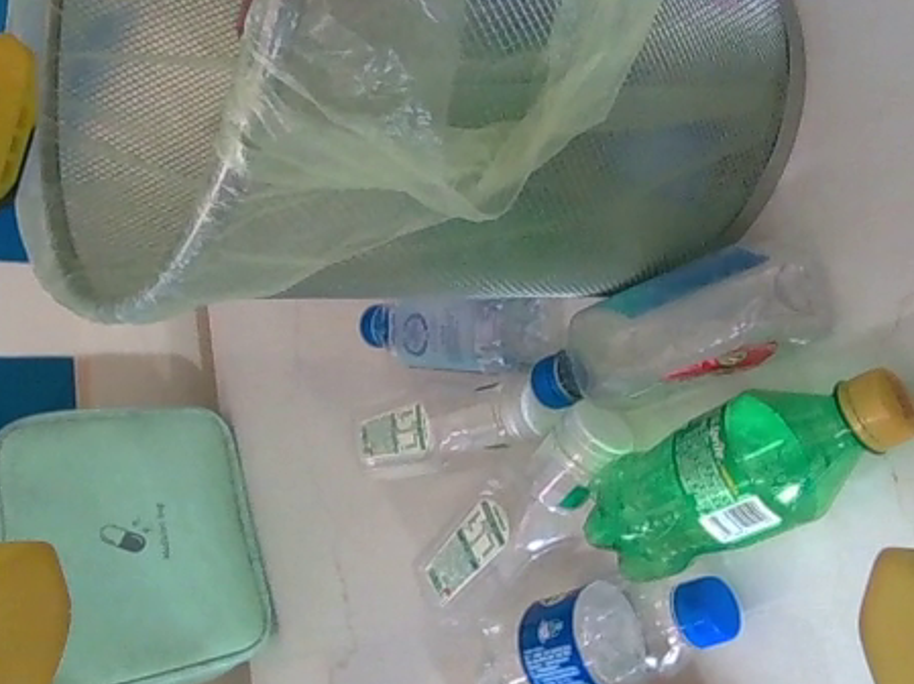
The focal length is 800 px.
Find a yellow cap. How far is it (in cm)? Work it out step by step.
Pixel: (880, 410)
Edge pixels: (861, 372), (898, 445)
Apparent size = √((898 - 861)² + (445 - 372)²) = 82 px
Real size ≈ 3.0 cm
Distance = focal length × real size / apparent size = 800 × 3.0 / 82 = 29.3 cm
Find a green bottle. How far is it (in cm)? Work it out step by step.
Pixel: (758, 467)
Edge pixels: (725, 404), (777, 533)
Apparent size = √((777 - 725)² + (533 - 404)²) = 139 px
Real size ≈ 5.6 cm
Distance = focal length × real size / apparent size = 800 × 5.6 / 139 = 32.2 cm
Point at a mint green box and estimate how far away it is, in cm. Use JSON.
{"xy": [135, 493], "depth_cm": 73.8}
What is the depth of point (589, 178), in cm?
30.1
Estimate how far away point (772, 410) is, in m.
0.332
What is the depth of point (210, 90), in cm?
42.1
